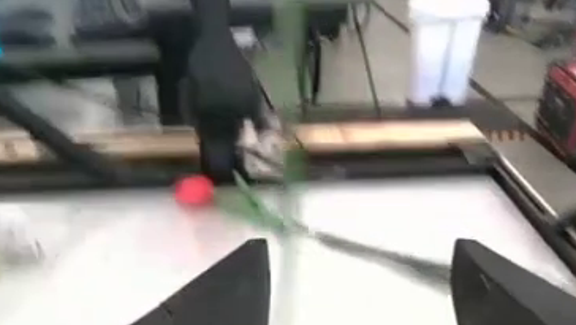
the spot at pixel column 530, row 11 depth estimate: 165.4 inches
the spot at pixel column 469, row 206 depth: 24.2 inches
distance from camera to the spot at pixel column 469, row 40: 113.2 inches
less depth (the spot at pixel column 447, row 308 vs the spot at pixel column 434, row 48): the spot at pixel column 447, row 308
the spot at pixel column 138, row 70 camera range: 38.2 inches
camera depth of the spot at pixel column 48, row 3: 44.4 inches
